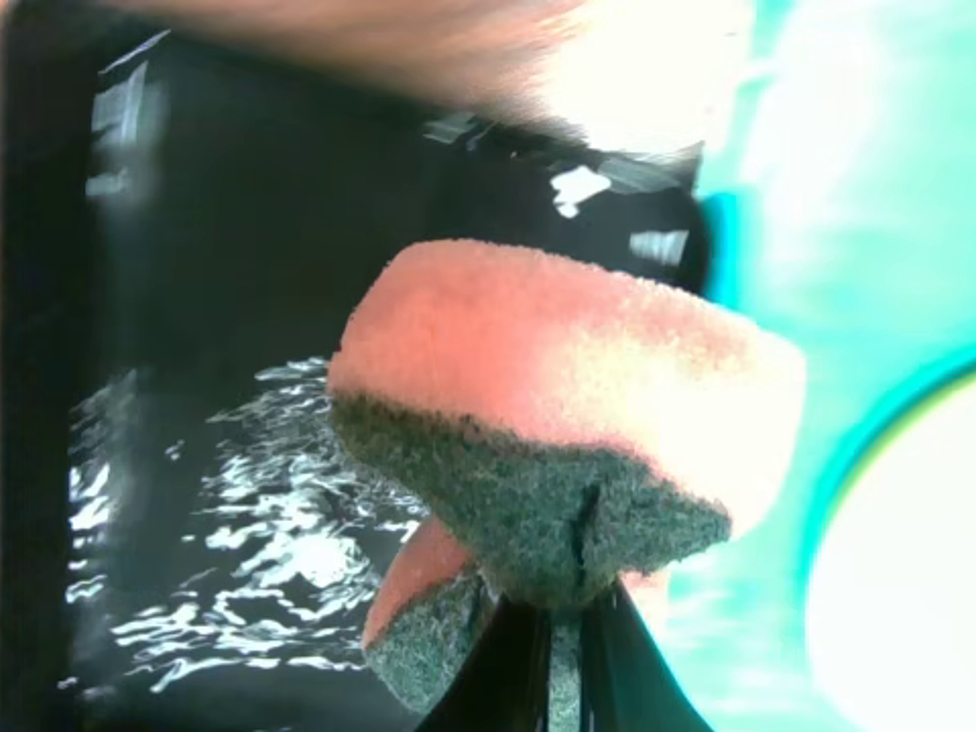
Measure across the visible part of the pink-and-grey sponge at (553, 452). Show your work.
Real size ~ 4.6 cm
Opposite edges: (434, 242), (621, 573)
Size in pixels = sqrt((621 - 434)**2 + (573 - 242)**2) = 380 px
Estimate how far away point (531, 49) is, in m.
0.189
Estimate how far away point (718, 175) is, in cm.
20.5
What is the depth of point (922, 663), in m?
0.284
